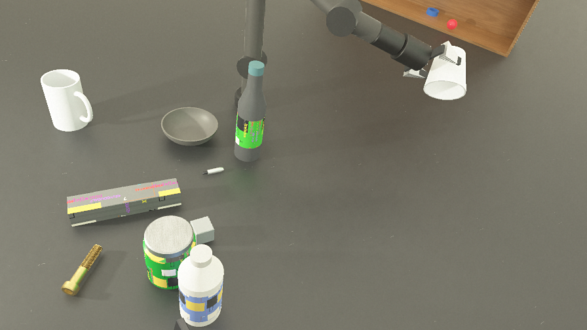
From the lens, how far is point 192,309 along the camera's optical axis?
609 mm

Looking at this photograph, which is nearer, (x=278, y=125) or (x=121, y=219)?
(x=121, y=219)

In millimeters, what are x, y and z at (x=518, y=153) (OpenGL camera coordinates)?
(614, 31, -1126)

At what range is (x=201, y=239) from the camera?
2.449 feet

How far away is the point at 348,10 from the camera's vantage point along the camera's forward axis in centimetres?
74.2

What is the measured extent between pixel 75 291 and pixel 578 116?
1.478 m

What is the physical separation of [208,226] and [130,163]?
0.258 m

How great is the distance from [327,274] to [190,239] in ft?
0.857

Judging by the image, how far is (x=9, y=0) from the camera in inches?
51.29

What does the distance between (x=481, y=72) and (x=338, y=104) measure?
0.628 metres

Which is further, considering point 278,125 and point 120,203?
point 278,125

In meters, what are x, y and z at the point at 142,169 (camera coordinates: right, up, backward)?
(-0.317, -0.010, -0.866)

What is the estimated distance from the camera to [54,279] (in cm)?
66.4

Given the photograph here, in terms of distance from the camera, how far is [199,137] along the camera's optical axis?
0.962m

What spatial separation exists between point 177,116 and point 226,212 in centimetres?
29.9

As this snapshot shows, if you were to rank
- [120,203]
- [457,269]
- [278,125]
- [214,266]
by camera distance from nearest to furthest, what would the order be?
[214,266], [120,203], [457,269], [278,125]

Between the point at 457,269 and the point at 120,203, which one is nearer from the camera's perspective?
the point at 120,203

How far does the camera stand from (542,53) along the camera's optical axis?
166.7cm

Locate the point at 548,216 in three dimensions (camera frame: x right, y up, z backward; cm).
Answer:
(59.1, -12.0, -95.8)

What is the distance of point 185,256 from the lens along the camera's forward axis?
2.087 ft

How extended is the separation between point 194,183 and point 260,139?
6.69 inches

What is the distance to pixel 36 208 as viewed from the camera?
756mm

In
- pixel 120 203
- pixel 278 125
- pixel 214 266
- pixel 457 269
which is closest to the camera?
pixel 214 266
